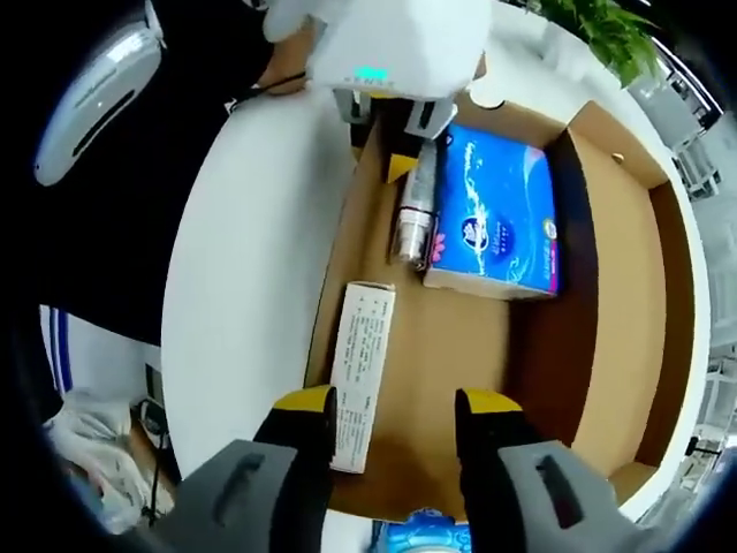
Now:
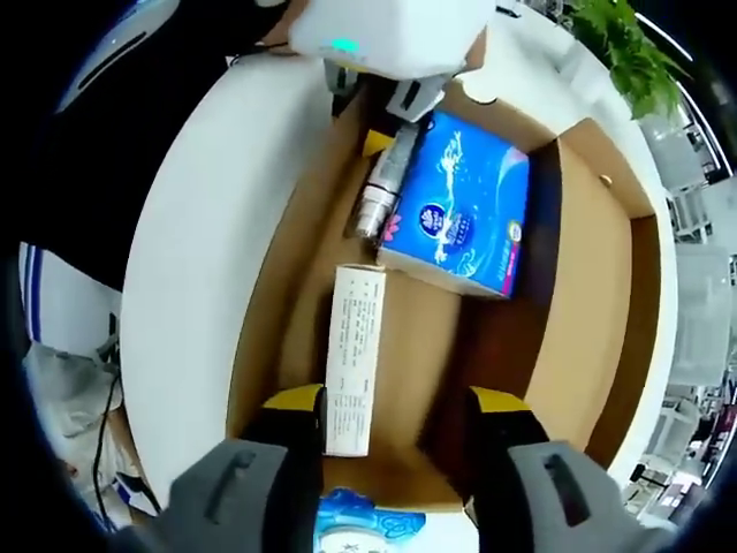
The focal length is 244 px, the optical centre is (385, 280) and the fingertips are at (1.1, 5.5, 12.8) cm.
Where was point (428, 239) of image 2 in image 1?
[473, 251]
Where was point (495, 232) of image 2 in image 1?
[533, 233]
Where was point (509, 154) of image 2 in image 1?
[528, 154]
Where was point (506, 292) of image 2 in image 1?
[553, 290]
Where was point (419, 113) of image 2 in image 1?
[438, 129]
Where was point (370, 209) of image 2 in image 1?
[408, 231]
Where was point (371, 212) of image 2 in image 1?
[410, 235]
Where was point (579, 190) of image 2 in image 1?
[598, 174]
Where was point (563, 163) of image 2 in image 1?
[579, 151]
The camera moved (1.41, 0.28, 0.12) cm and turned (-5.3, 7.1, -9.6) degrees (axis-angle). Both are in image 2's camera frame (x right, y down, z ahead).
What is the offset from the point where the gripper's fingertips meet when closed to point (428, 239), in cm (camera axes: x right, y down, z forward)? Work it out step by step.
Match in image 1: (473, 251)
Lens distortion: too large to triangulate
Depth by eye ~ 14.7 cm
Right of the camera ~ 2.7 cm
Down from the camera ~ -2.6 cm
Offset = (right, down, depth) - fingertips = (2.7, -2.6, 14.7) - (1.1, 5.5, 12.8) = (1.6, -8.1, 1.9) cm
Between the fingers? no
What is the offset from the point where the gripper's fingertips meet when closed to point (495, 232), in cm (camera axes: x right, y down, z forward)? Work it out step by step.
Match in image 1: (533, 233)
Lens distortion: too large to triangulate
Depth by eye ~ 15.3 cm
Right of the camera ~ 7.6 cm
Down from the camera ~ -3.4 cm
Offset = (right, down, depth) - fingertips = (7.6, -3.4, 15.3) - (1.1, 5.5, 12.8) = (6.5, -8.9, 2.5) cm
Between the fingers? no
